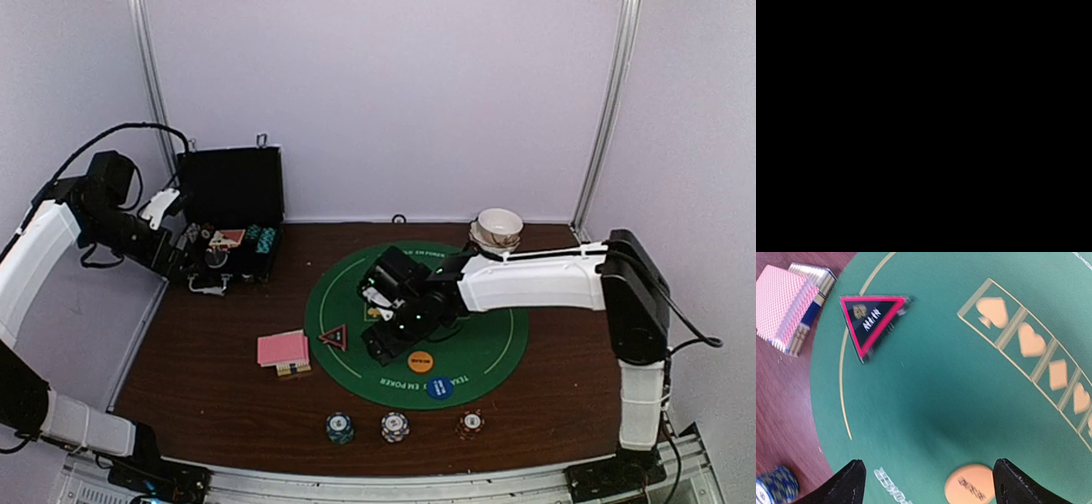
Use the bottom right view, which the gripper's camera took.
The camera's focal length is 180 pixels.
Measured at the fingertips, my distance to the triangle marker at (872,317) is 12.2 cm.
